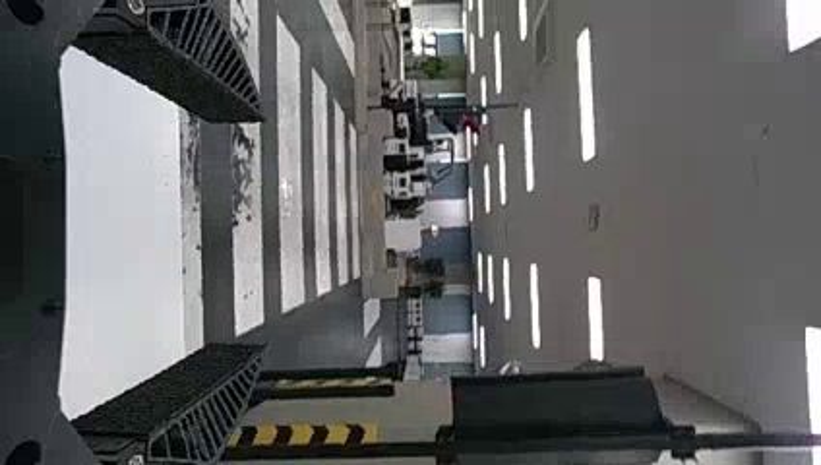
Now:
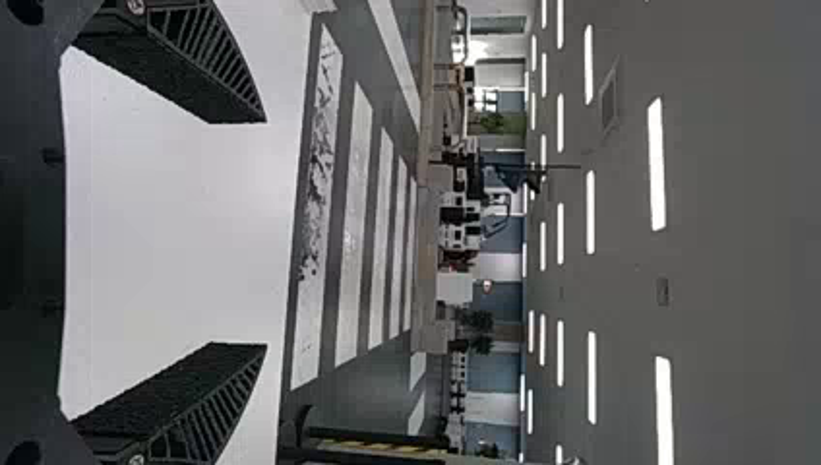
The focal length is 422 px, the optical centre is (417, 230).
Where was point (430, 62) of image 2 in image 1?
[361, 1]
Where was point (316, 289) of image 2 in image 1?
[253, 235]
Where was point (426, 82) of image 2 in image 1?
[358, 20]
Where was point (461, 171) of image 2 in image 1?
[402, 117]
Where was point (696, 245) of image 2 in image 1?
[621, 170]
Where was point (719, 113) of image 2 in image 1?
[640, 39]
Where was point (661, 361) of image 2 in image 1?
[593, 281]
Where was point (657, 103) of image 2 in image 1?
[585, 34]
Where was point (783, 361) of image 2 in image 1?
[690, 265]
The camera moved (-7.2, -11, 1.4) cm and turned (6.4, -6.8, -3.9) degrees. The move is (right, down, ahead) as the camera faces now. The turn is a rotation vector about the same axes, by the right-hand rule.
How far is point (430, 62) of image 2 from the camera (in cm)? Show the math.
Match in image 1: (361, 1)
Lens distortion: small
Without the rotation = (361, 1) rotated by (-6.4, 6.8, 3.9) degrees = (426, 59)
Disparity in x = 426 - 430 = -4 px, too small to triangulate
Estimated depth ≈ 691.4 cm
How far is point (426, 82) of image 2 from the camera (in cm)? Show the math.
Match in image 1: (358, 20)
Lens distortion: small
Without the rotation = (358, 20) rotated by (-6.4, 6.8, 3.9) degrees = (422, 76)
Disparity in y = 76 - 82 = -6 px, too small to triangulate
Estimated depth ≈ 684.0 cm
